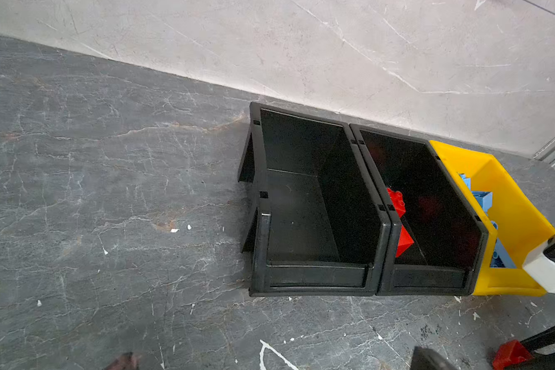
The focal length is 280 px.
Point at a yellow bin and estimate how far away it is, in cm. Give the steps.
Location: (526, 229)
Opposite edges: (483, 152), (523, 294)
Span in the image = √((523 − 483)² + (294 − 152)²) = 148 px
Actual span ≈ 18.4 cm
Depth = focal length × actual span / span in the image = 280 × 18.4 / 148 = 34.8 cm
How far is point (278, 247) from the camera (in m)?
0.290
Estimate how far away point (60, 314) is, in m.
0.203
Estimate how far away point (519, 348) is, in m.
0.280
